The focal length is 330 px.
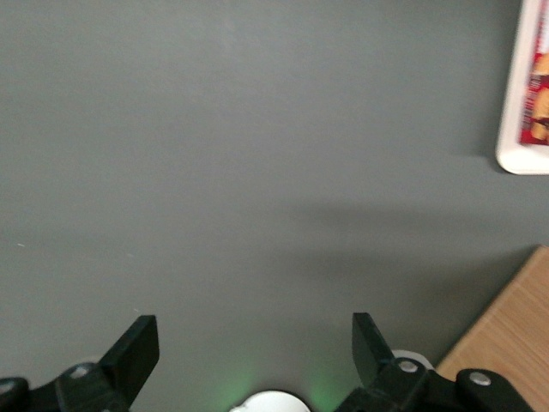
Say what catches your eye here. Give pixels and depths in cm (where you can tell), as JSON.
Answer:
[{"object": "cookie box", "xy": [539, 86]}, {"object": "tray", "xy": [512, 103], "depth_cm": 47.9}]

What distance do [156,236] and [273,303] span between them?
23.9 cm

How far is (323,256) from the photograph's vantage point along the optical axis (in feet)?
1.866

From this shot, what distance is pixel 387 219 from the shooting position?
1.779 ft

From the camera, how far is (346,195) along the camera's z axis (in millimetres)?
535

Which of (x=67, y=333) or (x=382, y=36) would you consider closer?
(x=382, y=36)

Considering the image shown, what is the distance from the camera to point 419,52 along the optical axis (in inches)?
18.52

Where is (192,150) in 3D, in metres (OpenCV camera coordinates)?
(-0.134, -0.095, 0.530)

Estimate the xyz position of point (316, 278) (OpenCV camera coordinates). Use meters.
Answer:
(0.070, 0.119, 0.583)

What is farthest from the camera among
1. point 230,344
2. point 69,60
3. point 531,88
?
point 230,344

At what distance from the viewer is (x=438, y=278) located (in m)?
0.567

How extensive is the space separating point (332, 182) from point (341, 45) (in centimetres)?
20.0

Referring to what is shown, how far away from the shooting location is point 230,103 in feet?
1.658

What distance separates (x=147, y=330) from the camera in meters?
0.136

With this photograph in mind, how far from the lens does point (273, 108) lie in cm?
50.3

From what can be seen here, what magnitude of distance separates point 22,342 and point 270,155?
625mm

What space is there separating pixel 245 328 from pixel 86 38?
0.542m

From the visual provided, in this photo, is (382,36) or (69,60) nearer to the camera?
(382,36)
